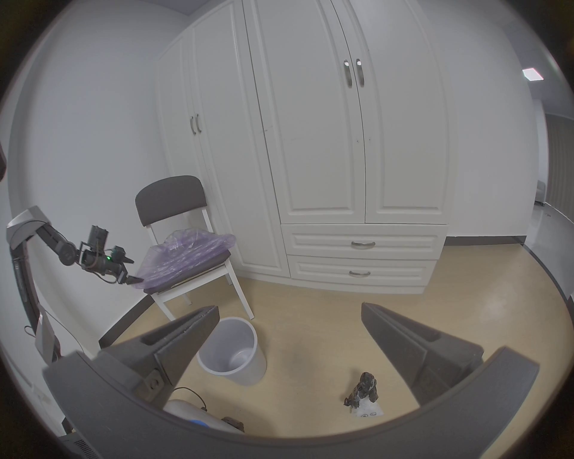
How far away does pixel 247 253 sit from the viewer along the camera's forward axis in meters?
0.972

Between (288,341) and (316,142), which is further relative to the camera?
(288,341)

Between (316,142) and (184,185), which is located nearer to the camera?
(316,142)

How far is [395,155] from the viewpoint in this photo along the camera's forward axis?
0.473 metres

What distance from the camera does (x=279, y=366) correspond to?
0.529 metres

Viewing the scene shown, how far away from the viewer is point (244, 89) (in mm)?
526

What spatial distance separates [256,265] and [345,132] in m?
0.878

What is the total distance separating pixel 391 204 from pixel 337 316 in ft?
1.952

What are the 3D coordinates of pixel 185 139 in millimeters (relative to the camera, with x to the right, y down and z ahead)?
(-600, -540, 737)

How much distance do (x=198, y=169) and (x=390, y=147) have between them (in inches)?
37.93

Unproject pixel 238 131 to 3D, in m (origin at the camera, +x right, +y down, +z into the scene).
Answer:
(-0.227, -0.460, 0.630)

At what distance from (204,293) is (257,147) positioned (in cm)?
102.2

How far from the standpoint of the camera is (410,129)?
0.409 meters

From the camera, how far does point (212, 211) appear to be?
36.03 inches

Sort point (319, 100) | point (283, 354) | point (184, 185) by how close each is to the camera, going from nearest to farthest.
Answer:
1. point (319, 100)
2. point (283, 354)
3. point (184, 185)

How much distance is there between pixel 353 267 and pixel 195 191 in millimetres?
942

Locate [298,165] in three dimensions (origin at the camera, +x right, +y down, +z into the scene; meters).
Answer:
(0.048, -0.272, 0.622)

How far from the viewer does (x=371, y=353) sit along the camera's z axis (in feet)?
1.650

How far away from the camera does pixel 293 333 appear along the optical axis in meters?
0.675

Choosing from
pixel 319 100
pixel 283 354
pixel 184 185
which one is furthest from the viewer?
pixel 184 185

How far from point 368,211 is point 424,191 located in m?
0.253

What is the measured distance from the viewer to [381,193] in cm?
55.6

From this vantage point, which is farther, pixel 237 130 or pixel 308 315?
pixel 308 315
